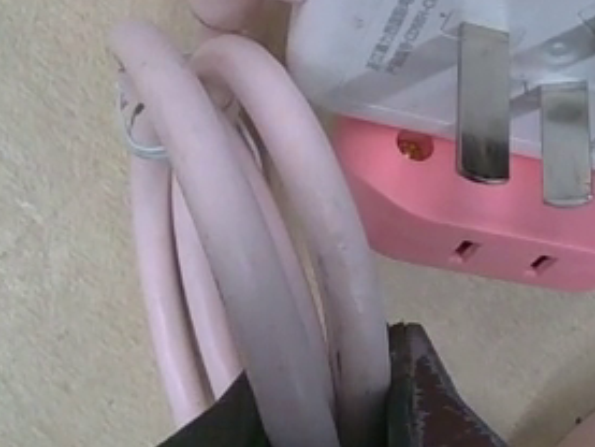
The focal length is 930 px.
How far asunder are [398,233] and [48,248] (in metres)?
0.074

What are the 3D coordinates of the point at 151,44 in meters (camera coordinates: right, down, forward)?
(-0.017, -0.022, 0.114)

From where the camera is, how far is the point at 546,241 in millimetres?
142

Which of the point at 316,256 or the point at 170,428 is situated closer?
the point at 316,256

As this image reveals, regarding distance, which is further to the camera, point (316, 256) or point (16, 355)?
point (16, 355)

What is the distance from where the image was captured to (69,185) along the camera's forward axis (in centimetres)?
17.9

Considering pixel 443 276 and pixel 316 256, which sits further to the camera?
pixel 443 276

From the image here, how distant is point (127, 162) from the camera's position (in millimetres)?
179

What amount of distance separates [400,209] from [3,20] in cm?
8.4

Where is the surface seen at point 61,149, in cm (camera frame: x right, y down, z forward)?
(-4.3, -1.4, 17.7)

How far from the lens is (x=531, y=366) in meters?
0.197

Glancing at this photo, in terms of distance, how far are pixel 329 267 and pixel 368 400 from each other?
0.052ft

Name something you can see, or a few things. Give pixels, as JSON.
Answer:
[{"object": "pink cable", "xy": [284, 263]}]

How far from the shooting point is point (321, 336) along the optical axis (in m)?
0.105

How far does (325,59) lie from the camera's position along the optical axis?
119 millimetres

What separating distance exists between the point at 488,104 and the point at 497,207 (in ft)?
0.121

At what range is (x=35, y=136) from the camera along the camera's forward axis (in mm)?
176

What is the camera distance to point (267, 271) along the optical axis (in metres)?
0.099
